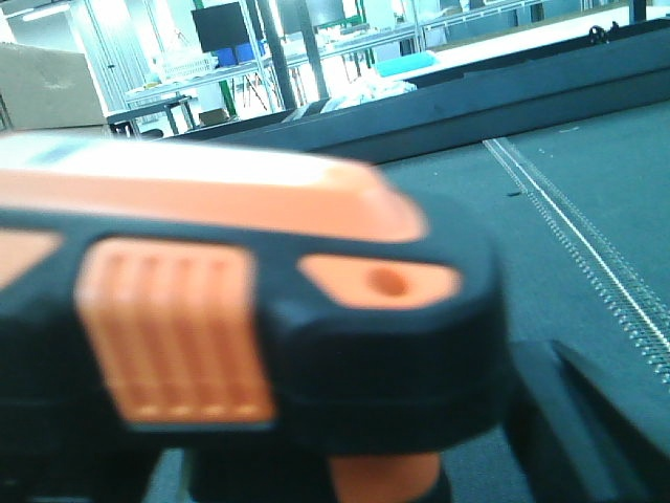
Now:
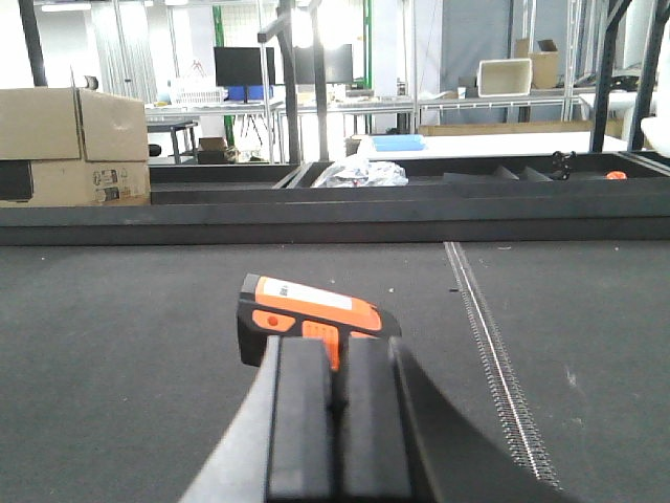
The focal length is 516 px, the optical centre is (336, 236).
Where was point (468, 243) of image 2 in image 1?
[516, 135]
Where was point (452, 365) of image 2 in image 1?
[545, 302]
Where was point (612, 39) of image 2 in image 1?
out of view
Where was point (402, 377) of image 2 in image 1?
on the gripper
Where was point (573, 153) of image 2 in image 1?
[615, 25]
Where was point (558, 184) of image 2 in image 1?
[619, 43]
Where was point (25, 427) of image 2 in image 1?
out of view
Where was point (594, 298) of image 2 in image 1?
out of view
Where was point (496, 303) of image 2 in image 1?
[585, 198]
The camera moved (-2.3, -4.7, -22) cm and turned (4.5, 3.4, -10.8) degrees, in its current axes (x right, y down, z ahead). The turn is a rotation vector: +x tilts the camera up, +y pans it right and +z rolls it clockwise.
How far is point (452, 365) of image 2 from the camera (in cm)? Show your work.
Match in image 1: (545, 302)
Lens distortion: small
With the camera's turn undone = (545, 302) rotated by (-4.5, -3.4, 10.8) degrees = (494, 377)
Disparity in x = 494 − 452 = 42 px
Pixels from centre = 494 − 336 = 158 px
Depth = (focal length × move right − pixels from centre × move ahead) ÷ disparity = (516 × (-2.3) − 158 × (-22)) ÷ 42 = (-1186.8 − (-3476)) ÷ 42 = 2289.2 ÷ 42 = 54.5 cm
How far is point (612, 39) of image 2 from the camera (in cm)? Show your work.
Match in image 1: out of view, so can't triangulate
Depth by eye ≈ 176.2 cm
